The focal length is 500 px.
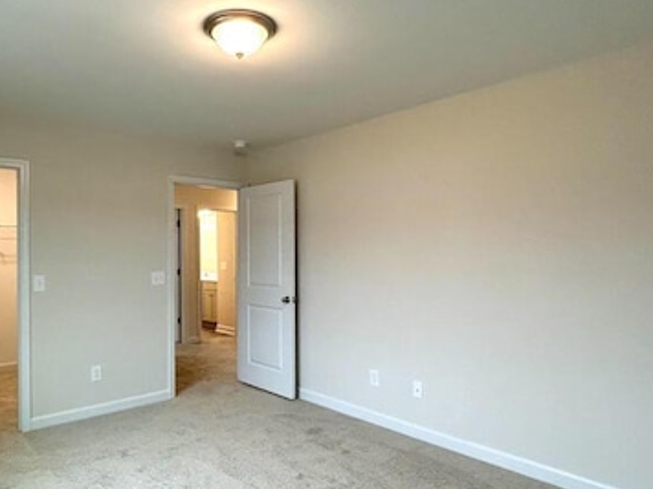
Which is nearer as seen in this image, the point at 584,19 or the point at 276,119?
the point at 584,19

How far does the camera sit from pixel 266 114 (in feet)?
12.3

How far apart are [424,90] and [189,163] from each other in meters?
2.30

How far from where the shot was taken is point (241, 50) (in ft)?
7.43

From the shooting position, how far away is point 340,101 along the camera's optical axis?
3.51m

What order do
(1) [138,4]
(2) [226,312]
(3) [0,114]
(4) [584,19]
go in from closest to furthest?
1. (1) [138,4]
2. (4) [584,19]
3. (3) [0,114]
4. (2) [226,312]

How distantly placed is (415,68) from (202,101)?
1.42 m

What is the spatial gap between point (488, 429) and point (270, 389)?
83.1 inches

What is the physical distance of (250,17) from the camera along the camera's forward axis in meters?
2.16

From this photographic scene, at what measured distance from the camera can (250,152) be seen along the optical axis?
5060 mm

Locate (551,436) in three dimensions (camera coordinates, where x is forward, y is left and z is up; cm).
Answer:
(304, -127, -112)

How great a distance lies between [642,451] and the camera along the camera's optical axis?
2.72 meters

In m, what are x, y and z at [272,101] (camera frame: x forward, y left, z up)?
(3.45, 0.40, 0.99)

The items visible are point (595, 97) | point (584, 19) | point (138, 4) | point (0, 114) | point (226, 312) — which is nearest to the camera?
point (138, 4)

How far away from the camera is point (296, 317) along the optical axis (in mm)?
4575

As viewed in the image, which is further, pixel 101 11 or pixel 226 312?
pixel 226 312

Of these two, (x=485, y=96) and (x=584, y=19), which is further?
(x=485, y=96)

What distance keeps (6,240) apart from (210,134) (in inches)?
118

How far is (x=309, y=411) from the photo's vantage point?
4197 millimetres

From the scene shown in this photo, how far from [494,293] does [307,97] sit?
177cm

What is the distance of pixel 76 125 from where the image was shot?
3.81 metres

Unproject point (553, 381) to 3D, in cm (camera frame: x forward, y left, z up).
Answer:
(304, -128, -80)

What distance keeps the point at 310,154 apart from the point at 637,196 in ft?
8.31
